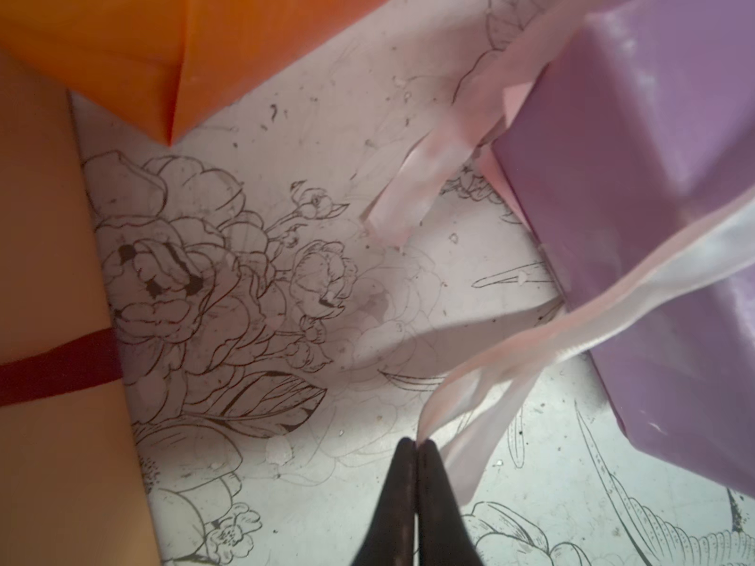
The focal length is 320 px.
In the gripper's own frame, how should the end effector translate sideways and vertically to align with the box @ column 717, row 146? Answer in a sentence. It's 7.0 cm to the right and 8.0 cm up in the gripper's frame.
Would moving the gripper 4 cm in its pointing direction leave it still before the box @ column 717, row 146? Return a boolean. false
